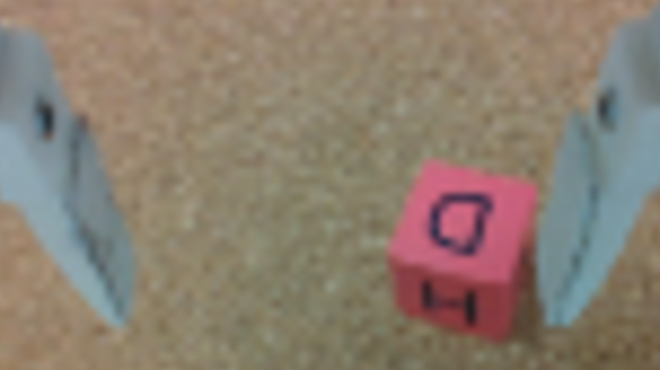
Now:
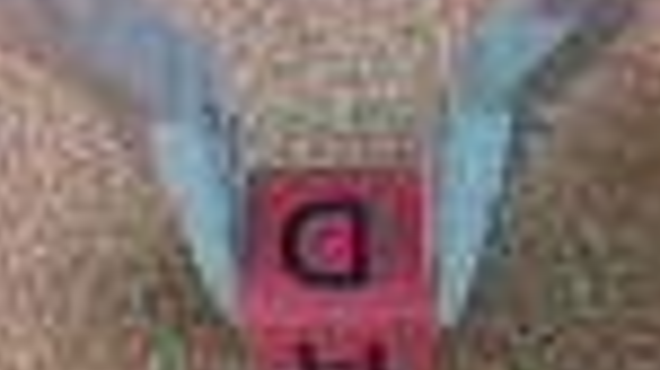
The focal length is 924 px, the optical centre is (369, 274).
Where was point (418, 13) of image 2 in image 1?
[571, 65]
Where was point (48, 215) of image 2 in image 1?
[277, 161]
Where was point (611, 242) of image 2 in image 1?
out of view
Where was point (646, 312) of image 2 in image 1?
out of view
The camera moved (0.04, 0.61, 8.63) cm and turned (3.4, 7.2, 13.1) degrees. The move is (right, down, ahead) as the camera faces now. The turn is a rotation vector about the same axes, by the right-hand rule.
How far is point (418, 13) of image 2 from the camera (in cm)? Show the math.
In image 1: (571, 65)
Lens distortion: small
Without the rotation = (571, 65) rotated by (-3.4, -7.2, -13.1) degrees = (407, 98)
Parallax in y = 98 - 13 = 85 px
Pixels from centre = 98 - 274 = -176 px
Depth = (focal length · move down - pixels from centre · move ahead) / parallax = (924 · 0.61 - (-176) · 8.63) / 85 = (563.64 - (-1518.88)) / 85 = 2082.52 / 85 = 24.5 cm
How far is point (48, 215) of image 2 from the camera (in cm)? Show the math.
In image 1: (277, 161)
Lens distortion: small
Without the rotation = (277, 161) rotated by (-3.4, -7.2, -13.1) degrees = (142, 252)
Parallax in x = 142 - 48 = 94 px
Pixels from centre = 142 - 369 = -227 px
Depth = (focal length · move right - pixels from centre · move ahead) / parallax = (924 · 0.04 - (-227) · 8.63) / 94 = (36.96 - (-1959.01)) / 94 = 1995.97 / 94 = 21.2 cm
